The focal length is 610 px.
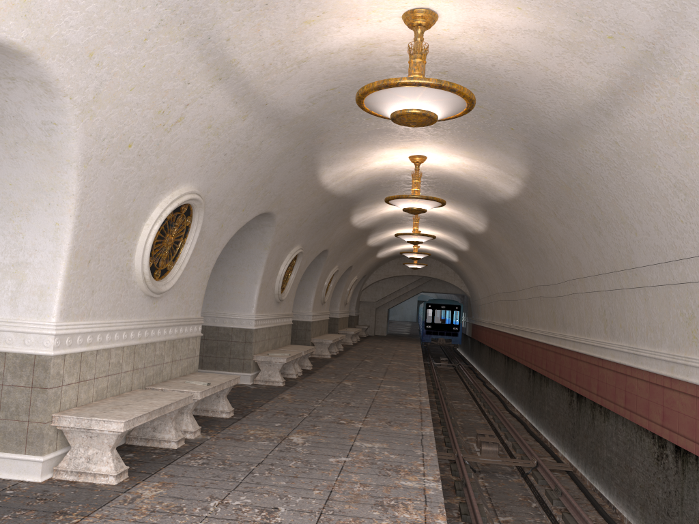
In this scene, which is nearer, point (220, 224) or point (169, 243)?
point (169, 243)

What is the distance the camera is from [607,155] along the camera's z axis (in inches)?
247

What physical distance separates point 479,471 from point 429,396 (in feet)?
24.6

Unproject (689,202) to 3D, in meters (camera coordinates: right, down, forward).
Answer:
(3.03, -0.53, 5.40)

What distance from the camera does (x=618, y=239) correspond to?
7.43 meters

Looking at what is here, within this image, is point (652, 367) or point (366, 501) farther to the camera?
point (652, 367)

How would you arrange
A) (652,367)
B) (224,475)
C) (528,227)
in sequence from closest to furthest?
(224,475), (652,367), (528,227)

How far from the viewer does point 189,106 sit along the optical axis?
5.25 metres

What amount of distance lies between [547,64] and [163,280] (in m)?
4.43

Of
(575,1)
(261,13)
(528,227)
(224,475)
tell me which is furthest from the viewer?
(528,227)

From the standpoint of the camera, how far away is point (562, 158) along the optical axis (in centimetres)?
729

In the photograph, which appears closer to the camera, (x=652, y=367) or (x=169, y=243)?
(x=169, y=243)

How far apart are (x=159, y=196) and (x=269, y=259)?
16.2 ft

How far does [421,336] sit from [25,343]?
103 ft

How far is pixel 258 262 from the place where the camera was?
10.6 m

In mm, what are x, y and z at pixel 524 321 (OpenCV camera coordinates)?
(4411, 1505, 15249)

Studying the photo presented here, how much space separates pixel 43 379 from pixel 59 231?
1.17 meters

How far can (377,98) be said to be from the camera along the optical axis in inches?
194

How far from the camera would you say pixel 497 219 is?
12653 mm

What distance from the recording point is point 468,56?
585 cm

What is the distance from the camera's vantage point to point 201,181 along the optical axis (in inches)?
256

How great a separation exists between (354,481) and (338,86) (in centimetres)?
401

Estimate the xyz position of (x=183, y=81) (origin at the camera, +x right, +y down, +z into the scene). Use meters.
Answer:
(-1.34, -1.46, 4.89)
